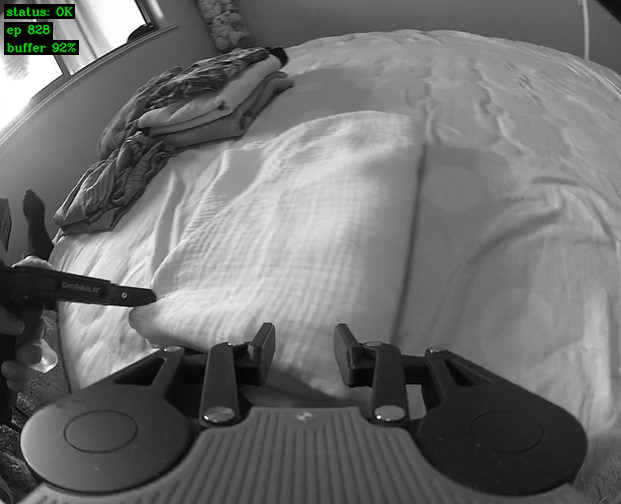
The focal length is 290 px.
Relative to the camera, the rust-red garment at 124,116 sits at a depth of 590 millimeters.
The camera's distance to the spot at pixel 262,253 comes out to 217 millimeters.
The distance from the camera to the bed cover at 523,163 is 269 millimeters.
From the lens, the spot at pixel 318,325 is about 169 millimeters away.
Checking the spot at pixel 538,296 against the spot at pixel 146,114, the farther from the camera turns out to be the spot at pixel 146,114.
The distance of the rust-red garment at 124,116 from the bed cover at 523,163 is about 857 millimeters.
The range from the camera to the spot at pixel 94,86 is 1079 millimeters.
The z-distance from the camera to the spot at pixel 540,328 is 163 millimeters.
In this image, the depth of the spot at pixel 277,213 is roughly 252 millimeters.
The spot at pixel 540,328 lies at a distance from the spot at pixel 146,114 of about 751 millimeters.
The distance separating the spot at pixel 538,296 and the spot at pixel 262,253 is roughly 223 millimeters.
